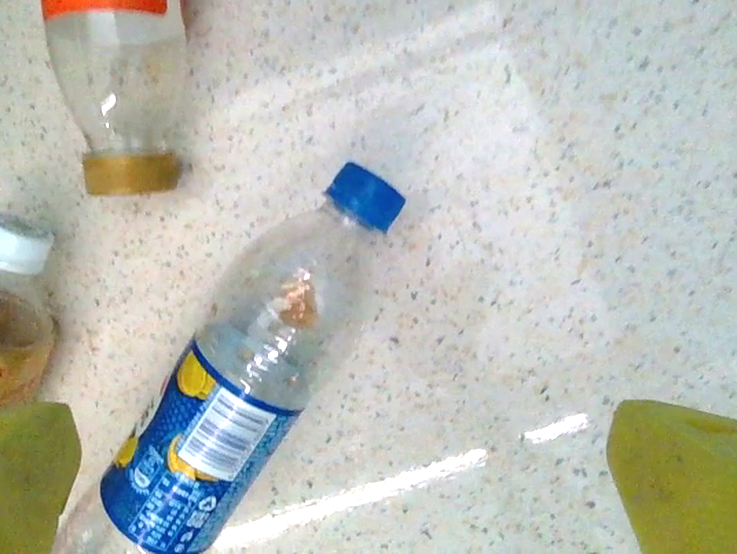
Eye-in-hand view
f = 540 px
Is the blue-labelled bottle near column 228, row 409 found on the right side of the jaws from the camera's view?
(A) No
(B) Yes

A

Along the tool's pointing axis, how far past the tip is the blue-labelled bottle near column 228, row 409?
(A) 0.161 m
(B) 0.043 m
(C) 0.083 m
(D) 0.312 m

C

